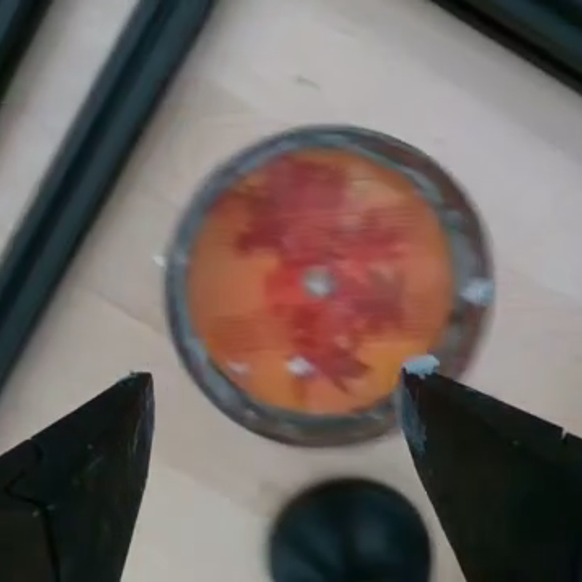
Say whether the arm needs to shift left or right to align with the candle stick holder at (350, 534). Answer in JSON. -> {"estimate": "right"}
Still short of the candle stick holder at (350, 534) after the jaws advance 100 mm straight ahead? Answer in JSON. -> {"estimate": false}
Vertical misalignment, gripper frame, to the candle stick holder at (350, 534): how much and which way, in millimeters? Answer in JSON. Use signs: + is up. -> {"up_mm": -110}
